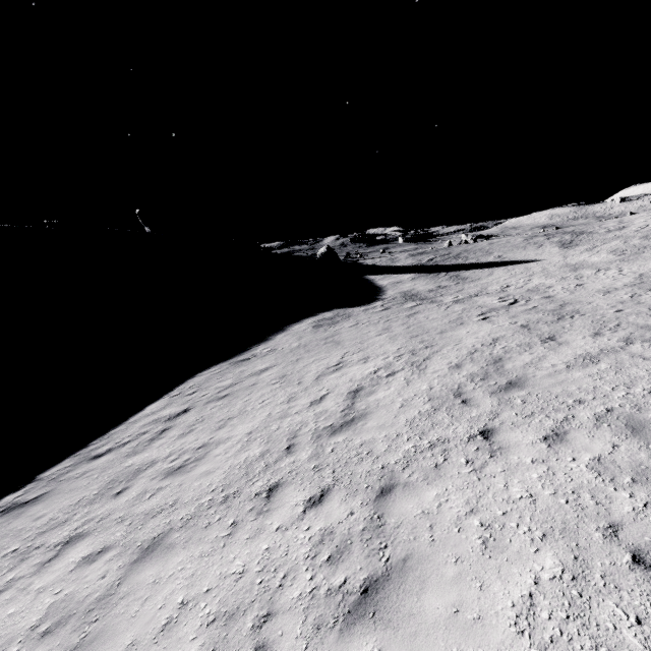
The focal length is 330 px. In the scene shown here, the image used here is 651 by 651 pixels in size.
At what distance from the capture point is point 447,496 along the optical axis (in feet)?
16.1

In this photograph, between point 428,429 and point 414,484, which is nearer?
point 414,484

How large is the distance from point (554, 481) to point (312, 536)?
3574 millimetres

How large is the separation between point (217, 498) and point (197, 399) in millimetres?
6537

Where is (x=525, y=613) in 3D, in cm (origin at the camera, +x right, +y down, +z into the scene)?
(196, 282, 319)

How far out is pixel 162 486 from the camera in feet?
24.4

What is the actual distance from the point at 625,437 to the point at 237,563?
6.23 metres

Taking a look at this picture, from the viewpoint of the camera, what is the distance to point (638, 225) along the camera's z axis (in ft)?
105

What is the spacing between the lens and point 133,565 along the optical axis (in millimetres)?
5352

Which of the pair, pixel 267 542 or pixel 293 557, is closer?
pixel 293 557

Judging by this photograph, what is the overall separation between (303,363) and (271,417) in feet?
14.2

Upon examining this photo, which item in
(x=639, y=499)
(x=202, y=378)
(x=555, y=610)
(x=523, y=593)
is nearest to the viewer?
(x=555, y=610)

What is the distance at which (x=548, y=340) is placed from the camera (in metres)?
9.98

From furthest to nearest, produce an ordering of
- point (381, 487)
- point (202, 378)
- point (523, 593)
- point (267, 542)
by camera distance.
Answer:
point (202, 378) > point (381, 487) > point (267, 542) > point (523, 593)

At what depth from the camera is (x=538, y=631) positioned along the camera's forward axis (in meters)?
3.03

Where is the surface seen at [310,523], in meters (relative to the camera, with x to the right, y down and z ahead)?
(-0.23, 3.14, 5.16)

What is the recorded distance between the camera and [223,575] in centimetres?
468

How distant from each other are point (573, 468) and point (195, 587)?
5680 mm

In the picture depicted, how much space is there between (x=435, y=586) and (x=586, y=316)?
11363mm

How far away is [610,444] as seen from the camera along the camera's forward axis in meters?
5.02

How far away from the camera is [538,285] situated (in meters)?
20.2

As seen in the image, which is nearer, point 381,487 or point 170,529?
point 381,487

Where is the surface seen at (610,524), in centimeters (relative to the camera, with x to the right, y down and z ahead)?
(332, 231, 379)
